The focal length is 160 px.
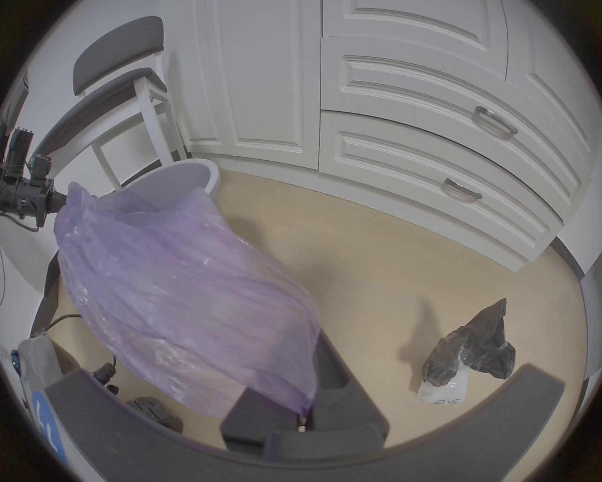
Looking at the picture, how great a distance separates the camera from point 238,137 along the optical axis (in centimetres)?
52.7

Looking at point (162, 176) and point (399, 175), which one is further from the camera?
point (399, 175)

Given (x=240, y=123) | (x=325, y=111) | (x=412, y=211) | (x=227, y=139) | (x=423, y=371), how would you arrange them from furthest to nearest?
1. (x=227, y=139)
2. (x=240, y=123)
3. (x=412, y=211)
4. (x=325, y=111)
5. (x=423, y=371)

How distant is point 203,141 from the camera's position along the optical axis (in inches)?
24.51

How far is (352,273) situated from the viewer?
13.48 inches

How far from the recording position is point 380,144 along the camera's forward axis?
1.103 feet

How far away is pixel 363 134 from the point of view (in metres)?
0.339

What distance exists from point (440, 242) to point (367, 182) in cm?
28.7

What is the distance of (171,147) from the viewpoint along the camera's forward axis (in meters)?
0.728

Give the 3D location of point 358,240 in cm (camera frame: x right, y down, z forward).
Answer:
(15.1, -0.2, 40.4)

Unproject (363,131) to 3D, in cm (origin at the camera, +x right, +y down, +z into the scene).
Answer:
(15.3, -26.7, 33.3)

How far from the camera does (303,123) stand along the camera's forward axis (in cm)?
38.8

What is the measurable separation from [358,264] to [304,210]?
0.751ft

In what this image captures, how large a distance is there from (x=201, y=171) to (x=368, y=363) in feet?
1.330

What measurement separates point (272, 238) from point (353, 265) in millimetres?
211

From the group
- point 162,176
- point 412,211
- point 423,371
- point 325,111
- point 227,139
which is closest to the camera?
point 423,371

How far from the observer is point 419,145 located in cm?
28.5

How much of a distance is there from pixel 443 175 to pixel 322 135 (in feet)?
1.072

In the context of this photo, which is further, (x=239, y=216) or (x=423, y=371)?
(x=239, y=216)

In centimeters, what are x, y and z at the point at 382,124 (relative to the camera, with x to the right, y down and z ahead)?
(18.9, -26.8, 29.7)

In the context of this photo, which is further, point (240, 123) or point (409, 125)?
point (240, 123)

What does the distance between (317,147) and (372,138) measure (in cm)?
15.7

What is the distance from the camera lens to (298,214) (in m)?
0.476
